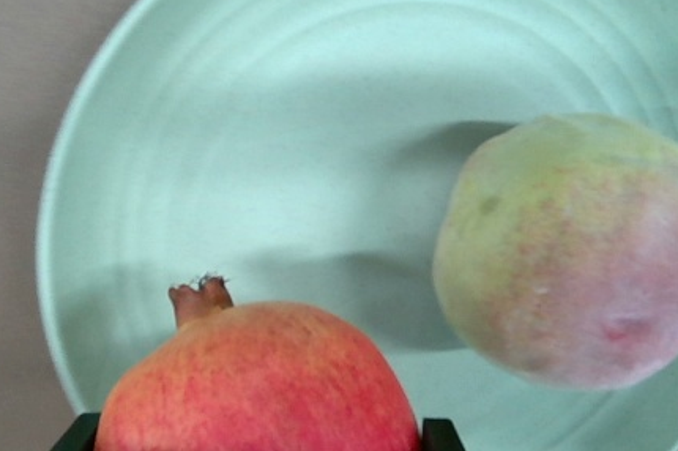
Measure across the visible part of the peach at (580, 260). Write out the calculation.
Physical size: about 6.9 cm
Edges: (527, 377), (642, 127)
Size in pixels = sqrt((642 - 527)^2 + (377 - 127)^2) = 275 px
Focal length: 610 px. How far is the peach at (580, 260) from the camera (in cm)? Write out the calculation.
Depth = focal length * physical size / size in pixels = 610 * 6.9 / 275 = 15.3 cm
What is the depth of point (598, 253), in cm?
14.0
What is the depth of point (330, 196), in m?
0.20
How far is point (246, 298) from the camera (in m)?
0.20
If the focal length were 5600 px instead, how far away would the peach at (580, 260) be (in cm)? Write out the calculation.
Depth = focal length * physical size / size in pixels = 5600 * 6.9 / 275 = 140.5 cm
